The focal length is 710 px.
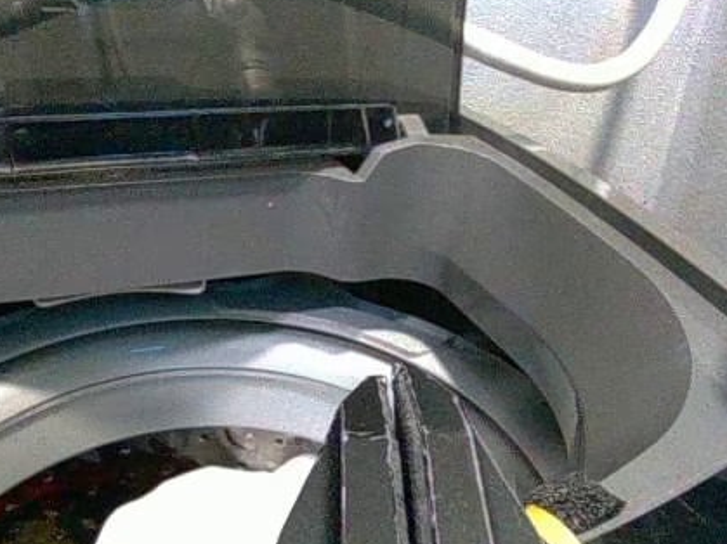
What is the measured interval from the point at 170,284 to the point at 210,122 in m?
0.101

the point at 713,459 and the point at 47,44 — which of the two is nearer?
the point at 713,459

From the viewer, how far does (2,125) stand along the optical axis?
35.4 cm

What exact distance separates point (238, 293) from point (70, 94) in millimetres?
160

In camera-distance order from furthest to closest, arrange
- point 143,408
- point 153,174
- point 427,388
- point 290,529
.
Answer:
point 143,408 > point 153,174 > point 427,388 > point 290,529

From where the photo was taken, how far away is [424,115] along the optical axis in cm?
45.0

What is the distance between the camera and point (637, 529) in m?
0.168

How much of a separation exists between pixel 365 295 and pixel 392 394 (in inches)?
14.62

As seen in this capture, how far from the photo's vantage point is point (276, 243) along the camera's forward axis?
0.423 meters

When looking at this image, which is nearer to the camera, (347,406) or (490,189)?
(347,406)

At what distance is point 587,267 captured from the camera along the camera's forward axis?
1.148 feet

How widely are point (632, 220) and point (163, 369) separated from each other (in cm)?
29.4

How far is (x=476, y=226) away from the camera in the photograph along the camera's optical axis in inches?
16.30

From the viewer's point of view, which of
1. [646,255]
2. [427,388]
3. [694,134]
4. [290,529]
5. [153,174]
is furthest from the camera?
[694,134]

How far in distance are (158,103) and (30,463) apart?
24.5 cm

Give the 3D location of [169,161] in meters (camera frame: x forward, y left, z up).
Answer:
(0.387, 0.108, 0.061)

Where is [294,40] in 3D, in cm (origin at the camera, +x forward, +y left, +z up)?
(41.4, 4.1, 13.5)

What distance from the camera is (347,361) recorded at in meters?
0.469

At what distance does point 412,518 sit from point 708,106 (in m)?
0.768

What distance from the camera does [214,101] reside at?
1.335 feet

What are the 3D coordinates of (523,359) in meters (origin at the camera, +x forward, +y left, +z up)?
(0.386, -0.085, -0.047)

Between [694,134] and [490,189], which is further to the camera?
[694,134]

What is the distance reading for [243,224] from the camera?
0.410 meters
